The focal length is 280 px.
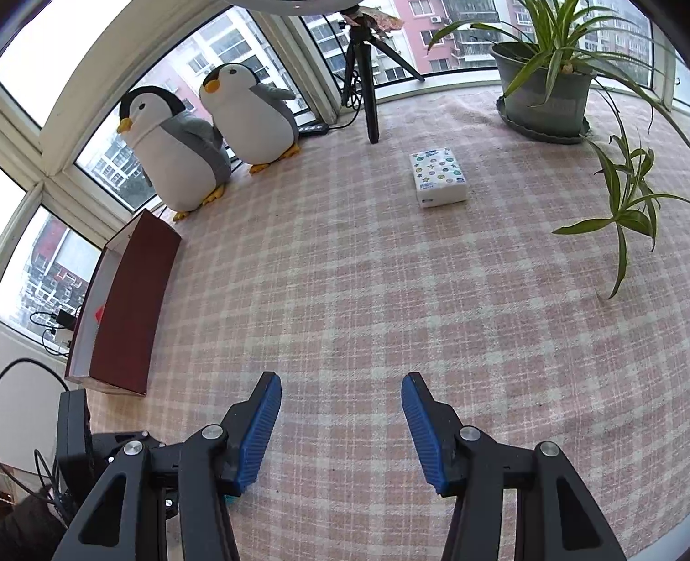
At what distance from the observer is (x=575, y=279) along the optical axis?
0.640ft

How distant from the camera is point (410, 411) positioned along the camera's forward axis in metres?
0.098

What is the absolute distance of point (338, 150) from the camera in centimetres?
41.6

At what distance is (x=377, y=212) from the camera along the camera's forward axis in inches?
12.51

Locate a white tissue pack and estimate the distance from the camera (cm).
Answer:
[440,176], 27.3 cm

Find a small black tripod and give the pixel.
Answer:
[367, 80]

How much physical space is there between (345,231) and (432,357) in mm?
173

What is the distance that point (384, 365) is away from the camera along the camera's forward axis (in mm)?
229

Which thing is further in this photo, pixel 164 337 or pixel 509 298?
pixel 164 337

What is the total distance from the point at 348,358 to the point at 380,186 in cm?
21.2

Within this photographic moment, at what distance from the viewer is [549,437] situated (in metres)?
0.146

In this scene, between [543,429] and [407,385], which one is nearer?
[407,385]

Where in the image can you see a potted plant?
(545, 98)

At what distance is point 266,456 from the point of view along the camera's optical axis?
0.726ft

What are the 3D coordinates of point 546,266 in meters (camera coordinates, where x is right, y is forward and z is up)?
(0.185, 0.212, 0.017)

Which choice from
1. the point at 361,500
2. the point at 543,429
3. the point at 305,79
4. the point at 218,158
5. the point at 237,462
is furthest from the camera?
the point at 218,158

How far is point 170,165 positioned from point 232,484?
0.543 m

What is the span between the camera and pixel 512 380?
18.2 cm

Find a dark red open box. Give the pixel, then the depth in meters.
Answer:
(125, 304), 0.335 meters

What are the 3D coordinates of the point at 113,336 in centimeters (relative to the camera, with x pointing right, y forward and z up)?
(-33.5, 30.0, -7.2)

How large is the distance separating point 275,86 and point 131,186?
0.534m
